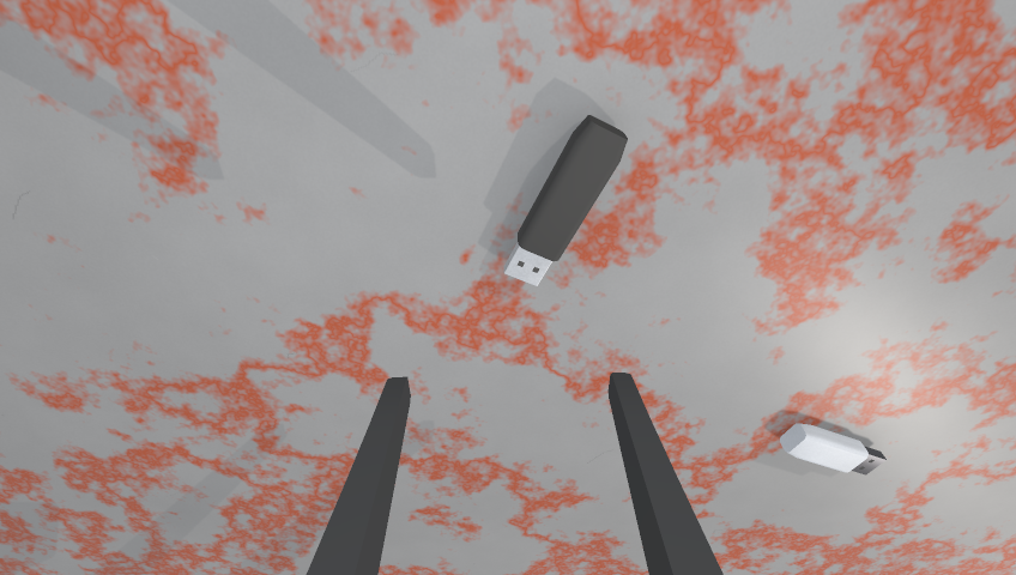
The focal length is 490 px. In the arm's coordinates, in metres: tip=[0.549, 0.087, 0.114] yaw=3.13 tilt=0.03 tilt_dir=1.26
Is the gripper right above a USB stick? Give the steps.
USB stick: pixel (566, 198)
Spot straight below the gripper: (508, 291)
Offset right in the image ≈ 0.017 m
Offset up in the image ≈ 0.039 m
Image right, in the arm's axes = (cos(yaw), sin(yaw)) = (cos(3.13), sin(3.13)) = (-1.000, 0.012)
Image up, in the arm's axes = (-sin(yaw), cos(yaw)) = (-0.012, -1.000)
Move = offset right × image right + offset up × image up = 0.017 × (-1.000, 0.012) + 0.039 × (-0.012, -1.000) = (-0.017, -0.039) m
New position = tip + move = (0.549, 0.087) + (-0.017, -0.039) = (0.532, 0.048) m
Distance to move = √((-0.017)² + (-0.039)²) = 0.043 m
Lined up (within 0.02 m)? 0.043 ≥ 0.02, so no
